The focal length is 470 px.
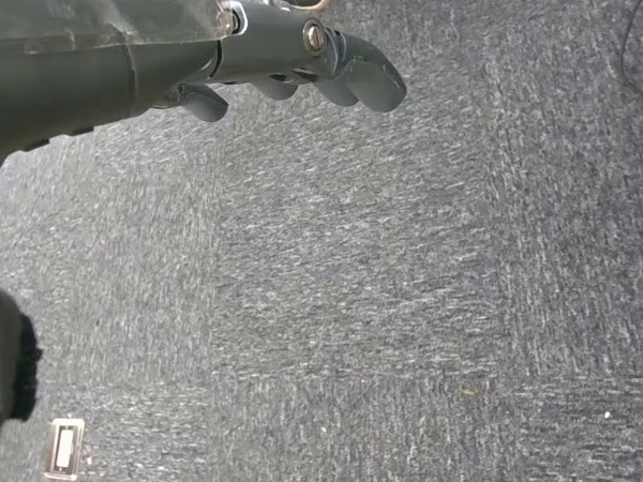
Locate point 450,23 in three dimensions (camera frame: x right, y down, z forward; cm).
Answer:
(20.0, -34.0, 74.0)

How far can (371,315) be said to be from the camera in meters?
0.67

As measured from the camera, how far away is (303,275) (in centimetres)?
75.0

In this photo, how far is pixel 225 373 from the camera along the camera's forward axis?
77.9 centimetres

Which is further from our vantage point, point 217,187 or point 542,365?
point 217,187

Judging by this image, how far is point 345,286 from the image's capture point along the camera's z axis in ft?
2.30

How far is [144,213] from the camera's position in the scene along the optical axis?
3.365 ft

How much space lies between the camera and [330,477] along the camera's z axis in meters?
0.63

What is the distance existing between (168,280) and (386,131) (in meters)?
0.52

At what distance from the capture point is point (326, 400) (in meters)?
0.67

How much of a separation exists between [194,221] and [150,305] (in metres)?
0.20

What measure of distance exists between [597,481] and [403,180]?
431 mm

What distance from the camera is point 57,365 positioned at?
1.05 meters

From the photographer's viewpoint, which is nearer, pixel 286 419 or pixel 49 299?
pixel 286 419

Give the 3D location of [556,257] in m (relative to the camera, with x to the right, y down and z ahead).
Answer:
(0.276, 0.020, 0.564)

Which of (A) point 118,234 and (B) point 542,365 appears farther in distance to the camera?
(A) point 118,234

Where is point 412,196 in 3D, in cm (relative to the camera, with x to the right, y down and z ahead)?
(13.0, -6.5, 68.8)

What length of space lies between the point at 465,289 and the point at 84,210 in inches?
38.68

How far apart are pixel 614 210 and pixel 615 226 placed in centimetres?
2.0

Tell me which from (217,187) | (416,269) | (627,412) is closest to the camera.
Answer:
(627,412)

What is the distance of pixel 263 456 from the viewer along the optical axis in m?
0.70

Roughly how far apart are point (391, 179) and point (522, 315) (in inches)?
10.63

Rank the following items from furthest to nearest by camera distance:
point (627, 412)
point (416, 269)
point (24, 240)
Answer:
1. point (24, 240)
2. point (416, 269)
3. point (627, 412)
